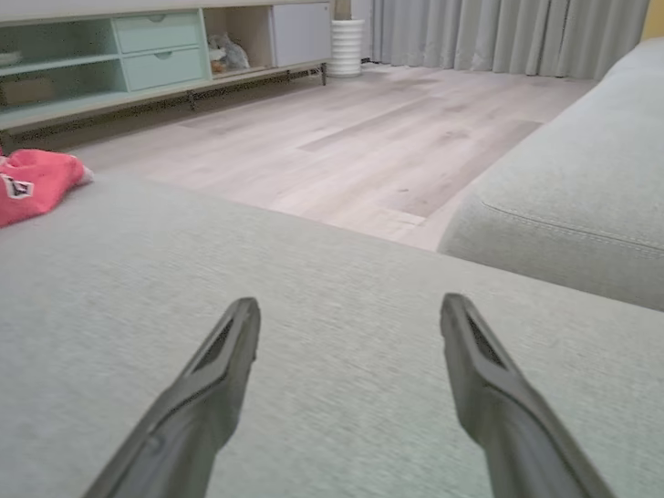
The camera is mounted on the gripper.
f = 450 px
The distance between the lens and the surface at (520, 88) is 109.8 inches.
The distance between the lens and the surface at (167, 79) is 83.6 inches.
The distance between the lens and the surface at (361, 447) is 6.4 inches.
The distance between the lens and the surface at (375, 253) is 12.3 inches.
